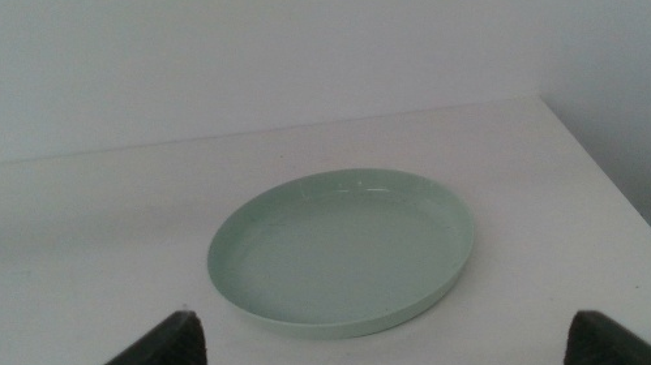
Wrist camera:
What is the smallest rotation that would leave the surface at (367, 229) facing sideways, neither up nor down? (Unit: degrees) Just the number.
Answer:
89
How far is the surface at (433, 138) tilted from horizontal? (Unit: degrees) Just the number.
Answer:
0
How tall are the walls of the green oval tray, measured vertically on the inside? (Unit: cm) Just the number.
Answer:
1.7
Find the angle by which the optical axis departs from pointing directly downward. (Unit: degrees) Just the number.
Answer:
61
